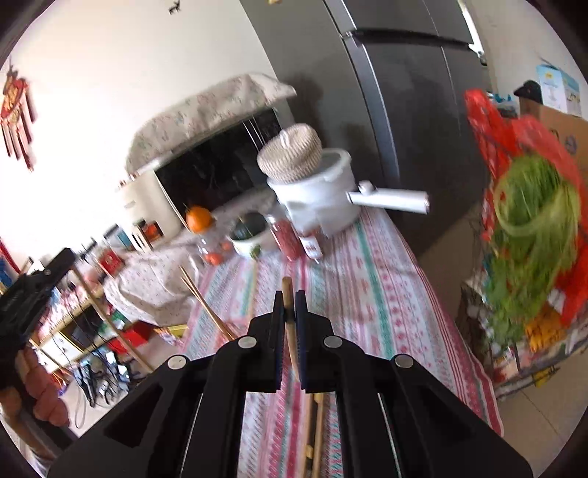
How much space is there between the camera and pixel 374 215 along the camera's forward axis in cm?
62.6

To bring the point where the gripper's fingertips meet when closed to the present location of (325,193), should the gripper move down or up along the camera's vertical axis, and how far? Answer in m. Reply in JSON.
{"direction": "up", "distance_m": 0.158}

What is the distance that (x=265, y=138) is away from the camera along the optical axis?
706mm

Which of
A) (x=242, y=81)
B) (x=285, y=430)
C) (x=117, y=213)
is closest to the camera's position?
(x=285, y=430)

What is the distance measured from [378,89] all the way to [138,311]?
45.46 inches

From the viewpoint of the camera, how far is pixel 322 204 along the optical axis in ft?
1.827

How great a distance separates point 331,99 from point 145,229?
0.823 metres

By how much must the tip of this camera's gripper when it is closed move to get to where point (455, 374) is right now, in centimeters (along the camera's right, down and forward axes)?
(25.1, 16.3, 10.2)

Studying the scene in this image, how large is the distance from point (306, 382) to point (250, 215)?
0.627 m

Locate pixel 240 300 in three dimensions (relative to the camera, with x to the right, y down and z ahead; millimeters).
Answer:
(-128, 148, 561)

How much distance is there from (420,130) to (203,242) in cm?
77.2

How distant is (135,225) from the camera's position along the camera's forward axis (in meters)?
0.685

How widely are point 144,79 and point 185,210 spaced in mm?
695

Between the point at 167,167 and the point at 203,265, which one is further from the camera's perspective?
the point at 203,265

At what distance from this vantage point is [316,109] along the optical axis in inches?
29.97

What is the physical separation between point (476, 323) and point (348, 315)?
11.78 inches

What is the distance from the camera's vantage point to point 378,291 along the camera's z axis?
432 millimetres

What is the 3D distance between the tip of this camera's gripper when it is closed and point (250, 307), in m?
0.431

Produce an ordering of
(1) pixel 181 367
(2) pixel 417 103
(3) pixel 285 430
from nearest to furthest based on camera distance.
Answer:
(1) pixel 181 367, (3) pixel 285 430, (2) pixel 417 103

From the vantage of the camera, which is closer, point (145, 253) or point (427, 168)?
point (427, 168)

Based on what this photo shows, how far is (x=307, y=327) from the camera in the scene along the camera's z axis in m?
0.086

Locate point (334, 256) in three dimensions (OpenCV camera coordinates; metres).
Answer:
(0.113, 0.034, 0.562)

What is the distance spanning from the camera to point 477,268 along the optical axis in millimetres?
389

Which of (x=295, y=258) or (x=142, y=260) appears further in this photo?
(x=142, y=260)

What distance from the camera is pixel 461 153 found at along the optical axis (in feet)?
2.191

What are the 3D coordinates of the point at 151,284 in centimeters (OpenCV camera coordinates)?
(-55.2, 16.3, 76.8)

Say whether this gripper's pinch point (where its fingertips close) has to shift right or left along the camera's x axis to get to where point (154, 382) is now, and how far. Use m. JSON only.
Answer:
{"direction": "left", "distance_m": 0.042}
